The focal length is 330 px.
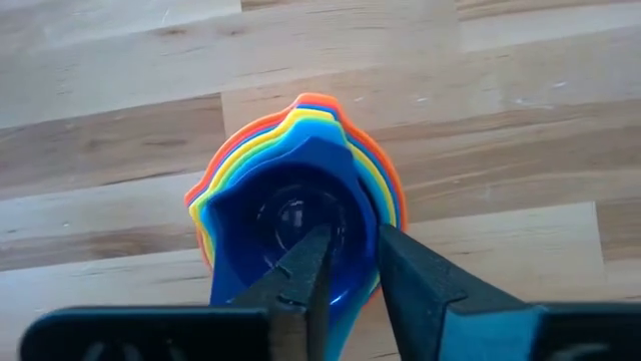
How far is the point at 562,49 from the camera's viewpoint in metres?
0.171

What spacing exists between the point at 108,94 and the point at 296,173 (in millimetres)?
154

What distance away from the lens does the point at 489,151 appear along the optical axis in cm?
17.5

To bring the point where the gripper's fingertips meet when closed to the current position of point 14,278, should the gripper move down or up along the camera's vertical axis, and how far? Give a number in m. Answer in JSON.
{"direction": "down", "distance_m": 0.042}

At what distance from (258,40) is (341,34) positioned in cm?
4.7

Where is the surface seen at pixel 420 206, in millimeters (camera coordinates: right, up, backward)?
(52, -14, -178)

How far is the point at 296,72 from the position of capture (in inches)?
7.25

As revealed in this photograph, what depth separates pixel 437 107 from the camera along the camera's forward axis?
17.7cm

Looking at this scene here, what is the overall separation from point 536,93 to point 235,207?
165 mm

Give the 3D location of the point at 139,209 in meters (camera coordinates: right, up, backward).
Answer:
(-0.112, -0.017, -0.193)

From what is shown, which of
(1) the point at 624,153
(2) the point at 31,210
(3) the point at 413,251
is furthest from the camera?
(2) the point at 31,210

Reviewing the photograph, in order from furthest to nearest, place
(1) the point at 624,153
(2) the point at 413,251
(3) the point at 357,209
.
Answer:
(1) the point at 624,153 → (3) the point at 357,209 → (2) the point at 413,251

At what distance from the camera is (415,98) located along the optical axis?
178mm

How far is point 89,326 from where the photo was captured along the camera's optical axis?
0.113ft

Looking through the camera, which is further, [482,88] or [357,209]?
[482,88]

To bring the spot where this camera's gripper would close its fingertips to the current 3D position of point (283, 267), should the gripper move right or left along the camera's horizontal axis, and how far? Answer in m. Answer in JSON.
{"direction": "left", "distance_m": 0.020}

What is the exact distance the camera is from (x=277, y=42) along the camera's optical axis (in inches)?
7.28

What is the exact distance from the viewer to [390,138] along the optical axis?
0.180 m

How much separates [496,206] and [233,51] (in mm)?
171

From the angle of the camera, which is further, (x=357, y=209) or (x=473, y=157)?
(x=473, y=157)

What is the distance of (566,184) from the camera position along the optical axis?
0.171 metres

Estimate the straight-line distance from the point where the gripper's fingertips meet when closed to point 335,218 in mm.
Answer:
11

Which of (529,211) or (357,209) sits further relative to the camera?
(529,211)

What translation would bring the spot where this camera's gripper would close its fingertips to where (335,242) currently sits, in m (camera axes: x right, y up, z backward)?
(-0.007, -0.003, -0.005)

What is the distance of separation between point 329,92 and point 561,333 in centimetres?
16.3

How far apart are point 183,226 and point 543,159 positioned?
0.204m

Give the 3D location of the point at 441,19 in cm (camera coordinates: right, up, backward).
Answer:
(6.3, 8.8, -17.6)
